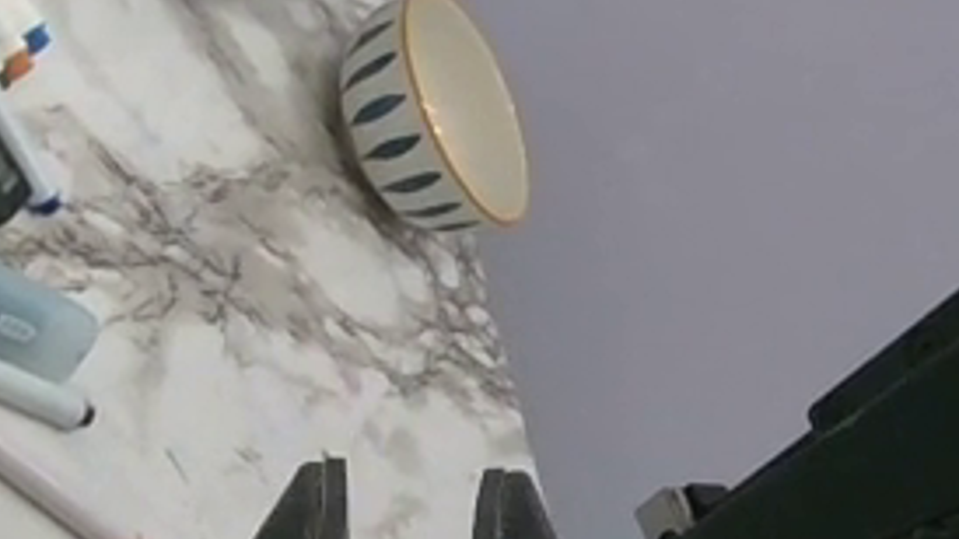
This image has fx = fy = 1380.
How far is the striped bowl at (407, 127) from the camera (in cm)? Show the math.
Real size ≈ 9.9 cm
Edge pixels: (375, 13), (482, 226)
Size in pixels = √((482 − 375)² + (226 − 13)²) = 238 px
Depth = focal length × real size ÷ size in pixels = 1380 × 9.9 ÷ 238 = 57.4 cm
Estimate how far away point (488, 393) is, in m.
0.664
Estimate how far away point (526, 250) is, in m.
0.744
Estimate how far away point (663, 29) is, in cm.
72.3
